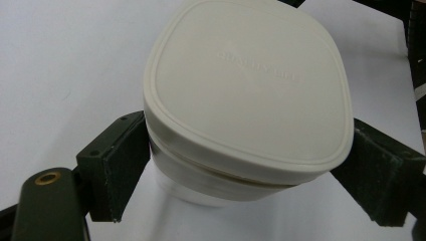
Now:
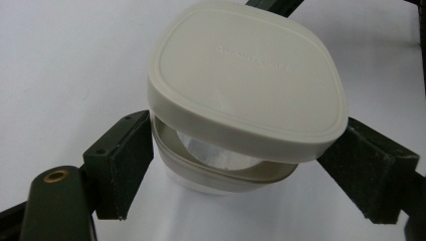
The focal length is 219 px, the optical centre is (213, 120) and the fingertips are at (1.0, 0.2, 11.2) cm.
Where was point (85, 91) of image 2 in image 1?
[67, 90]
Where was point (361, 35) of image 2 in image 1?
[353, 45]
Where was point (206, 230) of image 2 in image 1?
out of view
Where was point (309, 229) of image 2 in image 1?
out of view
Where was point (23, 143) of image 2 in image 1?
out of view
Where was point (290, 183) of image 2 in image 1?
[286, 191]
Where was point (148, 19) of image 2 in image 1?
[139, 18]
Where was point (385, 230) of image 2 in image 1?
out of view
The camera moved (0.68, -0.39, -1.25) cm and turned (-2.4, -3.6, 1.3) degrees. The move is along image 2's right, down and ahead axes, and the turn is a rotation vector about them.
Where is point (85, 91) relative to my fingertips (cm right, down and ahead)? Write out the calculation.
Same point in image 1: (67, 90)
Lens distortion: small
Corrected for the turn = (67, 90) rotated by (2.4, 3.6, -1.3) degrees = (85, 85)
Shift in y = 85 − 91 = -6 px, too small to triangulate
Depth ≈ 20.9 cm
Right of the camera = (x − centre x) × depth ÷ focal length = (85 − 213) × 20.9 ÷ 219 = -12.2 cm
Down from the camera = (y − centre y) × depth ÷ focal length = (91 − 120) × 20.9 ÷ 219 = -2.8 cm
Offset = (right, down, depth) − fingertips = (-12.2, -2.8, 20.9) − (1.0, 0.2, 11.2) = (-13.2, -3.0, 9.7) cm
Between the fingers? no
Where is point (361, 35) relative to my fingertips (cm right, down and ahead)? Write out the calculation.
Same point in image 1: (353, 45)
Lens distortion: small
Corrected for the turn = (353, 45) rotated by (2.4, 3.6, -1.3) degrees = (374, 27)
Shift in x = 374 − 361 = 13 px
Pixels from centre = 374 − 213 = 161 px
Depth = (focal length × move right − pixels from centre × move ahead) ÷ shift = (219 × 0.68 − 161 × (-1.25)) ÷ 13 = (148.92 − (-201.25)) ÷ 13 = 350.17 ÷ 13 = 26.9 cm
Right of the camera ≈ 18.4 cm
Down from the camera ≈ -10.6 cm
Offset = (right, down, depth) − fingertips = (18.4, -10.6, 26.9) − (1.0, 0.2, 11.2) = (17.4, -10.8, 15.7) cm
Between the fingers? no
